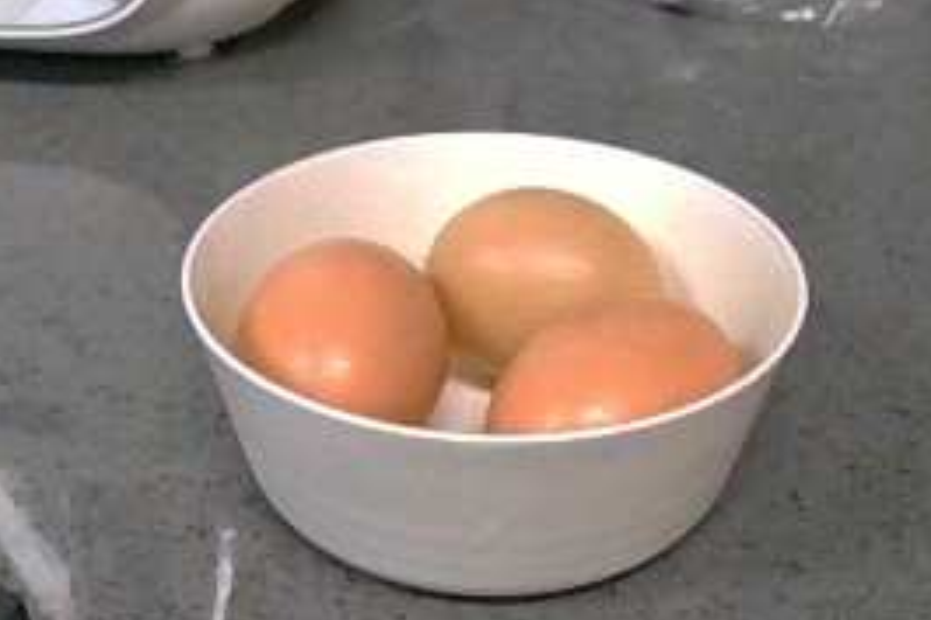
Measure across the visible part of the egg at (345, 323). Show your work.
Actual size ≈ 4.1 cm
Edge pixels: (249, 291), (448, 357)
Apparent size = sqrt((448 - 249)^2 + (357 - 291)^2) = 210 px
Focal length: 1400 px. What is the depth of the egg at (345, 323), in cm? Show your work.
Depth = focal length * actual size / apparent size = 1400 * 4.1 / 210 = 27.3 cm
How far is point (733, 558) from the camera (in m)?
0.264
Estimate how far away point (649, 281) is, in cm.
28.8
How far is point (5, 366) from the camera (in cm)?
32.0
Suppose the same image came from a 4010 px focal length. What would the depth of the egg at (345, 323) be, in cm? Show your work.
Depth = focal length * actual size / apparent size = 4010 * 4.1 / 210 = 78.3 cm
